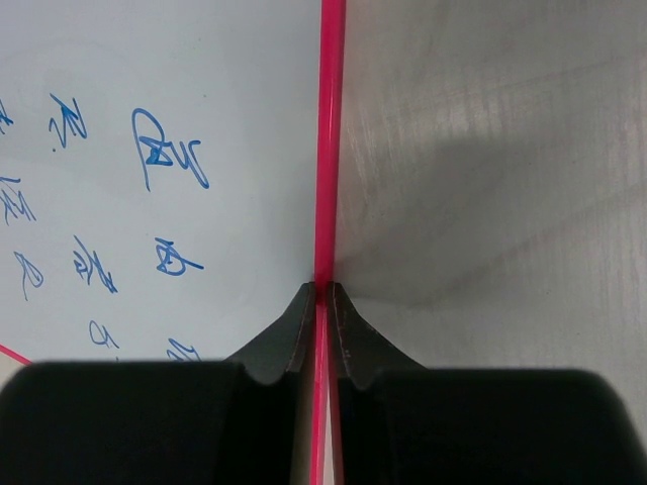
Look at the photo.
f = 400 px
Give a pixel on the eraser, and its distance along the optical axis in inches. No eraser in view
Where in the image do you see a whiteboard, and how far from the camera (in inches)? (152,121), 6.8 in
